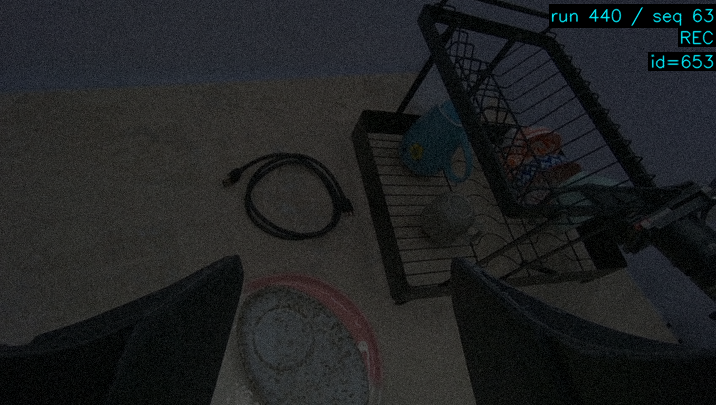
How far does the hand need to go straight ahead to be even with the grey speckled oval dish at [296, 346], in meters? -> 0.067 metres
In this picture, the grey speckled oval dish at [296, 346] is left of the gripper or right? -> left
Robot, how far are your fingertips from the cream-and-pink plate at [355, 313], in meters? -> 0.310 metres
